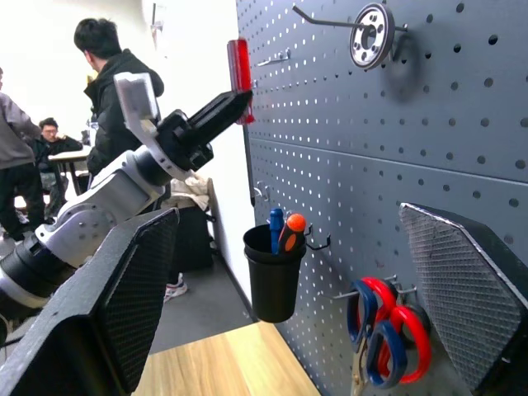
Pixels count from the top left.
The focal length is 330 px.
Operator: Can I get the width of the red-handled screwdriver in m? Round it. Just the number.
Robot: 0.03
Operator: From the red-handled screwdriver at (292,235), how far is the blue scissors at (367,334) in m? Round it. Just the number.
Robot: 0.13
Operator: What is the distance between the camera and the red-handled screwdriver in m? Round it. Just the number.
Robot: 0.37
